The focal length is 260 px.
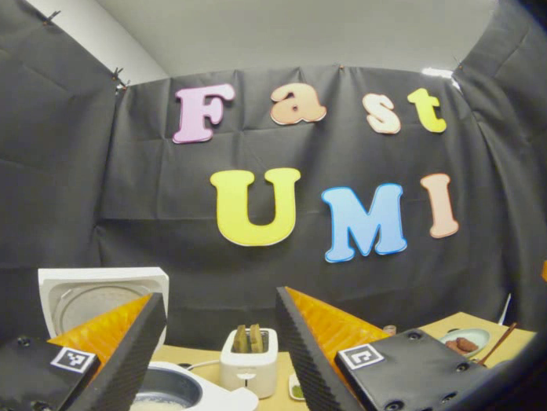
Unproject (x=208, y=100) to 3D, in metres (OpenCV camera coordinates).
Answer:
(-0.303, -0.582, 1.102)

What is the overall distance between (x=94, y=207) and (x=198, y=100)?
76.7cm

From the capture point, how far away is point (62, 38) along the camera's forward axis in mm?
580

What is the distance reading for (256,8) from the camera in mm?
1832

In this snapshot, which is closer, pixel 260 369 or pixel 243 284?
pixel 260 369

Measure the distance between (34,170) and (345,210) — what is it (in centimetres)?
119.9

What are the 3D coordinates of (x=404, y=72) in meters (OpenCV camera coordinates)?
(0.912, -0.908, 1.253)

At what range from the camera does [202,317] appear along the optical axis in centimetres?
82.4

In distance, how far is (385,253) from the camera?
0.938m

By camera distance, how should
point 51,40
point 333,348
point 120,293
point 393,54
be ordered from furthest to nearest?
point 393,54 > point 51,40 > point 120,293 > point 333,348

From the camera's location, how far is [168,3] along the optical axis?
168.0 cm

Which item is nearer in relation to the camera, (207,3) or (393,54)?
(207,3)

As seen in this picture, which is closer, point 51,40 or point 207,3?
point 51,40

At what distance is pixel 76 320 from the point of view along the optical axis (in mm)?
298

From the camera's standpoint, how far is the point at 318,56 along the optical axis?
2461 millimetres

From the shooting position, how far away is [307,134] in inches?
41.92

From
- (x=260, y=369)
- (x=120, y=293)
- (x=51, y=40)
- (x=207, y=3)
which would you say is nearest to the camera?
(x=120, y=293)

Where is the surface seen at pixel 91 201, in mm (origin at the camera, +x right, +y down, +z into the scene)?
(-782, -2, 883)

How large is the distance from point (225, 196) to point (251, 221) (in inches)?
5.71

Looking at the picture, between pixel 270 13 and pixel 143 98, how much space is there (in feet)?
6.380

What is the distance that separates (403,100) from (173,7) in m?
2.563

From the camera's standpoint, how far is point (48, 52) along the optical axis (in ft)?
1.723

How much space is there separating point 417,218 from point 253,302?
783 millimetres
